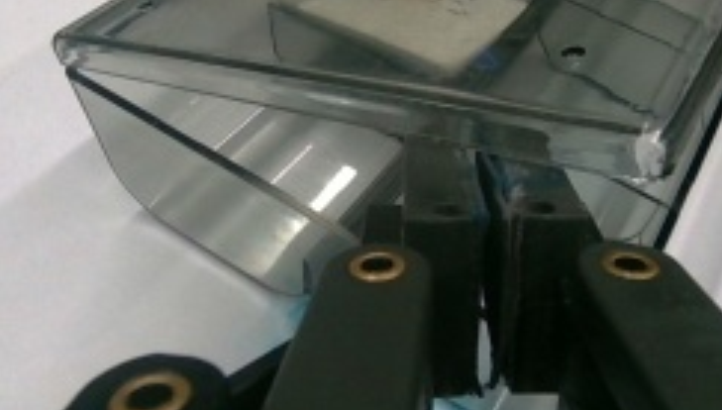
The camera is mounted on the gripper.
What's the range from the camera to the spot at (655, 307) in millimeters? Just the number.
=> 69
Please compare the spot at (672, 40) and the spot at (542, 378) and say which is nearer to the camera.
=> spot at (542, 378)
Find the distance between the spot at (560, 28) and the camera. Answer in millimeters. Just the number.
=> 218
